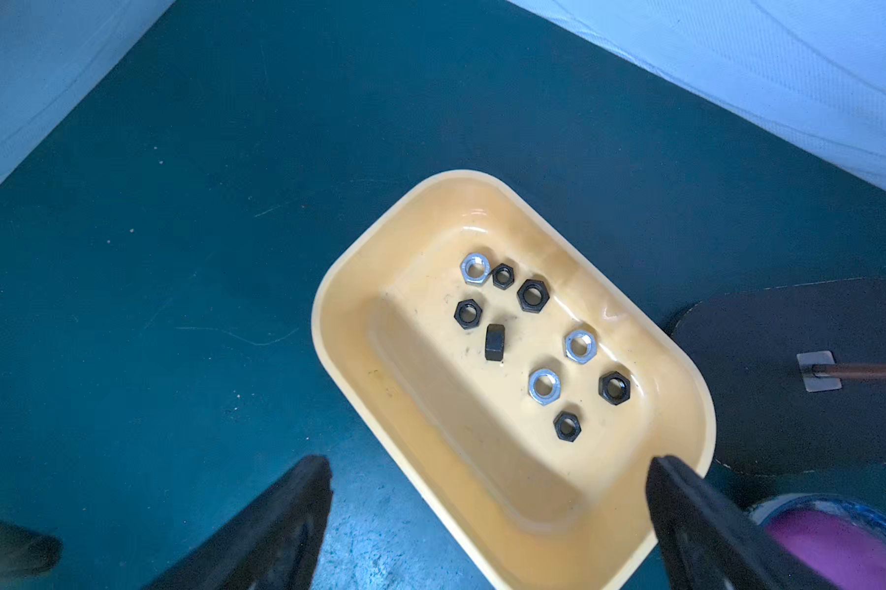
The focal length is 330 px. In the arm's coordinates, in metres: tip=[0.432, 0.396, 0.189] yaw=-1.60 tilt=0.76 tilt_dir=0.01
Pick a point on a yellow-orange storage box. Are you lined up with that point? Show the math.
Yellow-orange storage box: at (460, 424)
Going straight down, the gripper lands at: (489, 427)
Offset right in the picture ≈ -0.022 m
Offset up in the picture ≈ 0.001 m
Picture right, in the arm's axes = (cos(yaw), sin(yaw)) = (cos(-1.60), sin(-1.60)) = (-0.029, -1.000)
Picture up, in the arm's axes = (-sin(yaw), cos(yaw)) = (1.000, -0.029)
Move = offset right × picture right + offset up × picture up = -0.022 × (-0.029, -1.000) + 0.001 × (1.000, -0.029) = (0.002, 0.022) m
New position = tip + move = (0.432, 0.396) + (0.002, 0.022) = (0.434, 0.418) m
Length of the move = √(0.002² + 0.022²) = 0.022 m
Lined up (within 0.02 m)? 0.022 ≥ 0.02, so no
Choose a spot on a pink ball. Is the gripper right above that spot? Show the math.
Pink ball: at (838, 552)
Going straight down, the gripper lands at: (489, 427)
Offset right in the picture ≈ 0.182 m
Offset up in the picture ≈ -0.051 m
Picture right, in the arm's axes = (cos(yaw), sin(yaw)) = (cos(-1.60), sin(-1.60)) = (-0.029, -1.000)
Picture up, in the arm's axes = (-sin(yaw), cos(yaw)) = (1.000, -0.029)
Move = offset right × picture right + offset up × picture up = 0.182 × (-0.029, -1.000) + (-0.051) × (1.000, -0.029) = (-0.056, -0.181) m
New position = tip + move = (0.432, 0.396) + (-0.056, -0.181) = (0.376, 0.215) m
Length of the move = √((-0.056)² + (-0.181)²) = 0.189 m
Lined up (within 0.02 m)? 0.189 ≥ 0.02, so no
